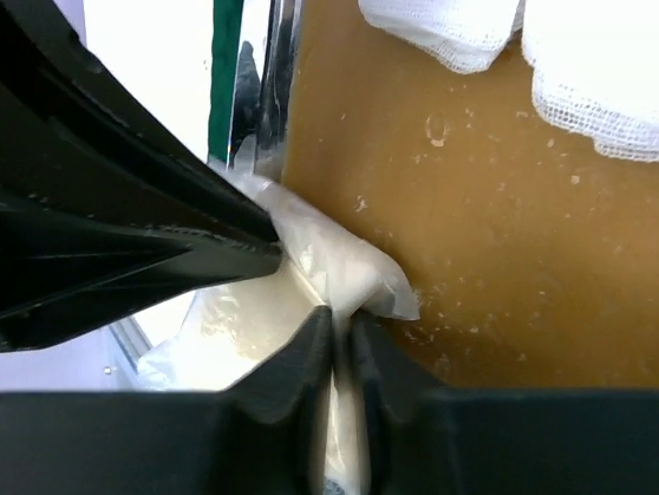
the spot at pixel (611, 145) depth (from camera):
3 in
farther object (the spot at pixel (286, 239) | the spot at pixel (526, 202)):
The spot at pixel (286, 239)
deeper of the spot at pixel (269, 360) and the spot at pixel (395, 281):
The spot at pixel (395, 281)
